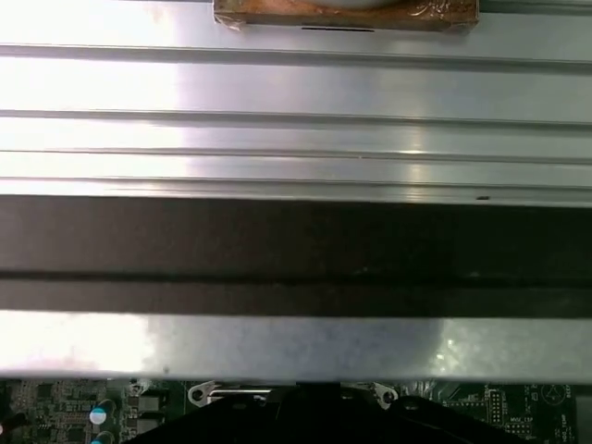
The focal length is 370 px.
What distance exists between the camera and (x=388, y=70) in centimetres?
22.3

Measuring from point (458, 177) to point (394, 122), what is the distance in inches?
2.03

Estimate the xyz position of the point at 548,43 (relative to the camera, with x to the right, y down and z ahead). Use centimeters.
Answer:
(15.9, -11.4, 22.6)

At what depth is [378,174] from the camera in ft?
0.73

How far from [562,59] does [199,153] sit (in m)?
0.23

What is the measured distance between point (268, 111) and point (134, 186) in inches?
3.64

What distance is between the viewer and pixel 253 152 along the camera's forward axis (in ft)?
0.73

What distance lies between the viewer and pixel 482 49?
0.738ft

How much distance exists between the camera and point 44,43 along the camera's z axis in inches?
8.55

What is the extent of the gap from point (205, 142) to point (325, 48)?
3.63 inches

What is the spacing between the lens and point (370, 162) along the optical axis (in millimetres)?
224

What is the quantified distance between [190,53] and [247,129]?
58 millimetres

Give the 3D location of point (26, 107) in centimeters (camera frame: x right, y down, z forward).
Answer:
(-15.8, -7.0, 21.4)

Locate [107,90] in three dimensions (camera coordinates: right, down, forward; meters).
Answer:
(-0.111, -0.081, 0.217)

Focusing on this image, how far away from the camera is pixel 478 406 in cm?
18.2

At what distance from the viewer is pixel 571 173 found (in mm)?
226

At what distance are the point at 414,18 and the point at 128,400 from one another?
261 mm

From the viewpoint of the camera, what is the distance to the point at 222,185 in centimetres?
22.2
